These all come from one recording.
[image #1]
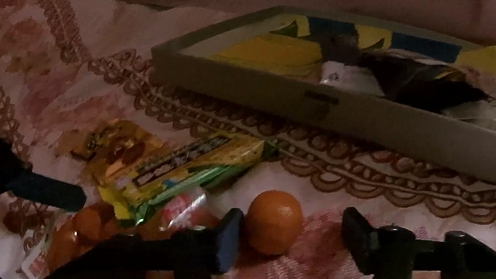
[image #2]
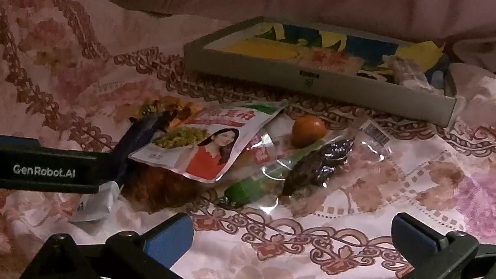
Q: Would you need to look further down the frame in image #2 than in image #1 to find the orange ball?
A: No
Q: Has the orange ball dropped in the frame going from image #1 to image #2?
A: No
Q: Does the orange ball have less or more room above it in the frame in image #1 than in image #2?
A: More
